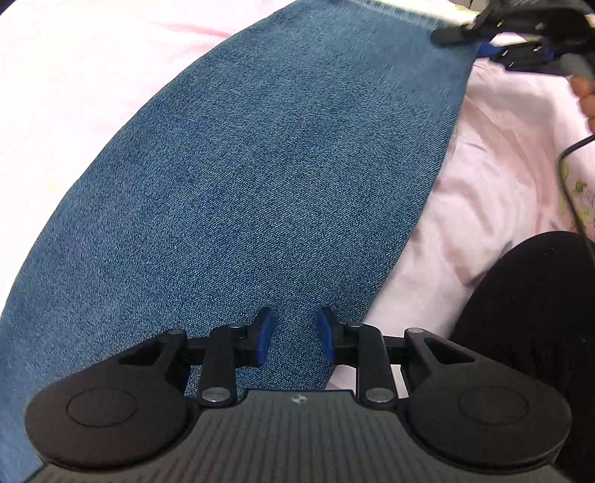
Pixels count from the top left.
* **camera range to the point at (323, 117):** 0.179 meters.
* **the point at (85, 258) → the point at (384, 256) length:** 0.204 meters.
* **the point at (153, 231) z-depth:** 0.156 meters.
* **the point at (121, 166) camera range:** 0.166 meters.
